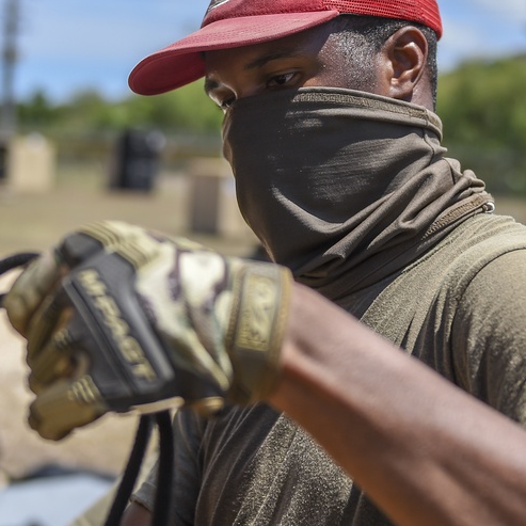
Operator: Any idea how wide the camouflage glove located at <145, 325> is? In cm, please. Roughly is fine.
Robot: 11 cm.
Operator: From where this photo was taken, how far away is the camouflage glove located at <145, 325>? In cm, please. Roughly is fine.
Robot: 99 cm.
